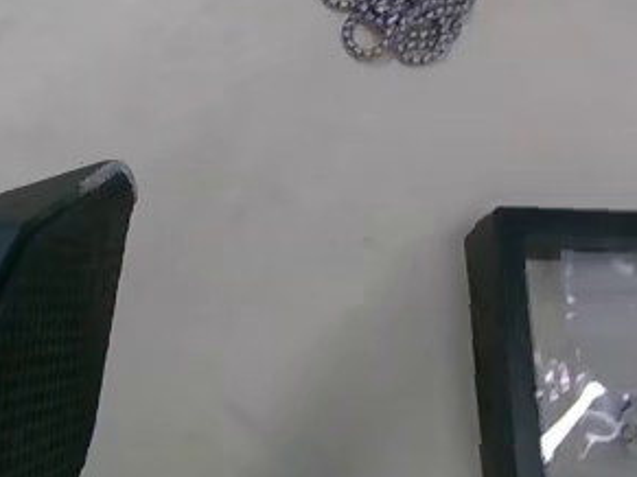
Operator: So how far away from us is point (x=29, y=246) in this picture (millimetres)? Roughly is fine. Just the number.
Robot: 74
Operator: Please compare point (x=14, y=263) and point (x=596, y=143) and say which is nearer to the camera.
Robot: point (x=14, y=263)
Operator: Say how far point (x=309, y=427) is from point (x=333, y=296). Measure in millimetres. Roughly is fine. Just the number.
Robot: 28
